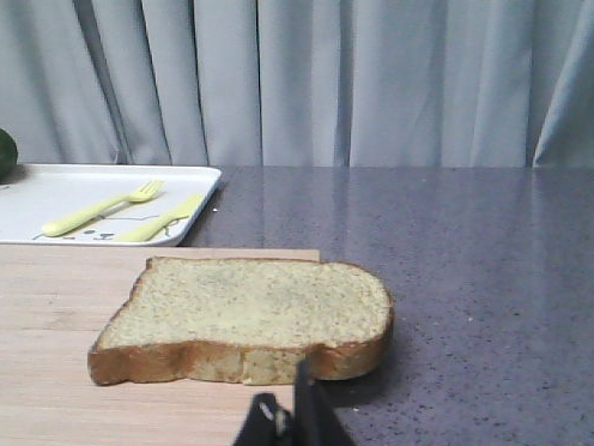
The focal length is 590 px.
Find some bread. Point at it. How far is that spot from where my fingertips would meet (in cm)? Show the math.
Where the fingertips would meet: pixel (294, 435), depth ≈ 11.7 cm
Bread: pixel (253, 319), depth ≈ 29.3 cm
Forward = object depth - fingertip depth = 29.3 - 11.7 = 17.6 cm
Right of the fingertips ≈ -1.6 cm
Down from the fingertips ≈ -0.9 cm
Total distance = sqrt(forward^2 + right^2 + down^2) = sqrt(17.6^2 + (-1.6)^2 + (-0.9)^2) = 17.7 cm
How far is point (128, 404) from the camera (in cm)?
25.8
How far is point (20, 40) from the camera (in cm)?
73.0
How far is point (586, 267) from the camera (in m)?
0.438
